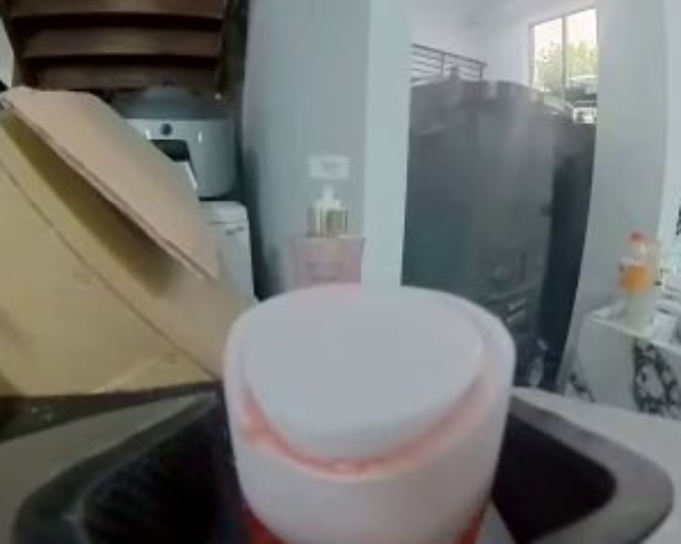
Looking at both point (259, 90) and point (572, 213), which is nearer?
point (572, 213)

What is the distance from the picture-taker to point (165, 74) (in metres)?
1.85

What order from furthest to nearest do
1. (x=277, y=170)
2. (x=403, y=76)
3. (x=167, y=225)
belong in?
(x=277, y=170) > (x=403, y=76) > (x=167, y=225)

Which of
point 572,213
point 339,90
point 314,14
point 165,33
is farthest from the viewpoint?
point 165,33

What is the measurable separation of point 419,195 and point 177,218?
24.33 inches

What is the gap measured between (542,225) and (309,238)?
37.72 inches

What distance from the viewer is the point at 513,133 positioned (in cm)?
80.6

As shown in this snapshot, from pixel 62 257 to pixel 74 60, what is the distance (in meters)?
2.26

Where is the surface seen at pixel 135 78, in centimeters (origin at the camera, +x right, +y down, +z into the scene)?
(-130.8, -117.9, 178.7)

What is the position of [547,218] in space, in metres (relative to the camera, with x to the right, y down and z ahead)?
(0.671, -0.163, 0.996)

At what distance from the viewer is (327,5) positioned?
2.351 ft

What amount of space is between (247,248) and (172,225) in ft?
2.20

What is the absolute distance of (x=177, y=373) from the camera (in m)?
0.39

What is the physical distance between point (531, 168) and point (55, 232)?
1057 millimetres

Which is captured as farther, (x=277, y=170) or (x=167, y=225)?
(x=277, y=170)

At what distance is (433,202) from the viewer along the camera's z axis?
2.733 ft

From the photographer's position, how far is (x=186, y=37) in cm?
164.8

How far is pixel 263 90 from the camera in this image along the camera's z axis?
1.53 meters

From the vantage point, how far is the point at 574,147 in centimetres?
100.2

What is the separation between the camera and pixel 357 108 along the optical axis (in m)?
0.63

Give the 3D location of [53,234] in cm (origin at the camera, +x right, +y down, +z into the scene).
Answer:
(-26.6, -2.8, 26.7)

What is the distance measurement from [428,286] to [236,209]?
59.1 centimetres

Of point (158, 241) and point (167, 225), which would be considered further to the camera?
point (167, 225)
